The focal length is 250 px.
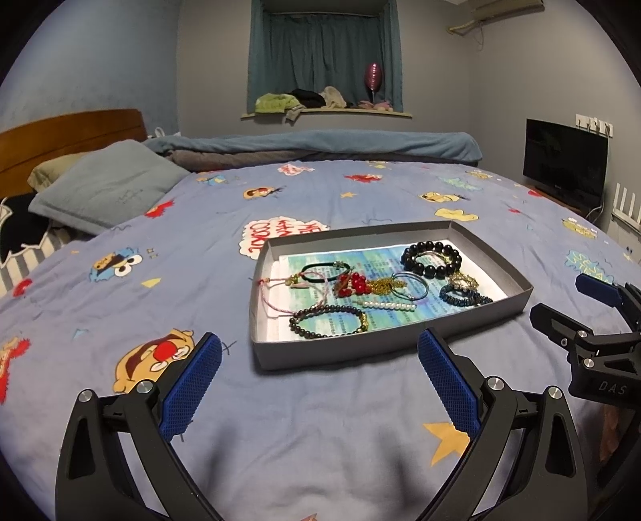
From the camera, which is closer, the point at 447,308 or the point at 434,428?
the point at 434,428

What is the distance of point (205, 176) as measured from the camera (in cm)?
85.2

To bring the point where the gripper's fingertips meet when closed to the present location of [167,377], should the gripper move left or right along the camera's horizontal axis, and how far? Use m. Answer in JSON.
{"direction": "left", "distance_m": 0.054}

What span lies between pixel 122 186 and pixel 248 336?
0.743 meters

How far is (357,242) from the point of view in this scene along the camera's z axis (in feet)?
1.144

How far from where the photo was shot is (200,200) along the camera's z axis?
0.618 metres

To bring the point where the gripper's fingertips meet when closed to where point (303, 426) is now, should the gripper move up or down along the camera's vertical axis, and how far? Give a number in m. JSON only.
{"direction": "down", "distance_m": 0.075}

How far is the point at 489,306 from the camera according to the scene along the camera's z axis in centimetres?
18.7

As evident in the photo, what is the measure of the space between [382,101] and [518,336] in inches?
108.96

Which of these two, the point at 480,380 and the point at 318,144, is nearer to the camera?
the point at 480,380

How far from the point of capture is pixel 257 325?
0.212 metres

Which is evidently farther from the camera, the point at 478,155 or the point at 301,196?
the point at 478,155

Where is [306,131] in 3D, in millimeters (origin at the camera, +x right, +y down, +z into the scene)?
(-70, -660, 1092)

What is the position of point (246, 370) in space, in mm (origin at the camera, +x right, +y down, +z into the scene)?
(-62, 88, 187)

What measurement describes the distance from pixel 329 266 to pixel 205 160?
1.020 metres

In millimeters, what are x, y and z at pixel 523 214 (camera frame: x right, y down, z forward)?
(527, -132, 474)

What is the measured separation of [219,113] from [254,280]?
228.8 cm

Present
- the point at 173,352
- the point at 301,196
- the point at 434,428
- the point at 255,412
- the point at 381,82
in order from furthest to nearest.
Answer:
the point at 381,82, the point at 301,196, the point at 173,352, the point at 255,412, the point at 434,428

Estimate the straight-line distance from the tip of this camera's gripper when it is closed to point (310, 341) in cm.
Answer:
4.9

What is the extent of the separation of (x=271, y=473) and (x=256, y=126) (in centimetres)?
237.9

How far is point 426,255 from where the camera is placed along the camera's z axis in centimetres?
32.9

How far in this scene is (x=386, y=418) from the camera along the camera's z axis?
0.144m

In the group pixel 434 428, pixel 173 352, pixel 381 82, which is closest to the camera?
pixel 434 428

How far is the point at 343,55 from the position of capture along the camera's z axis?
2.046m

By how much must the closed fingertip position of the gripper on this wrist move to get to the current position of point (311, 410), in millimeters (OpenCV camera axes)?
(-6, 68, 24)

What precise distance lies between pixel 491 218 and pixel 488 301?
1.081ft

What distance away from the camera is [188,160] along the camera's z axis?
3.285 feet
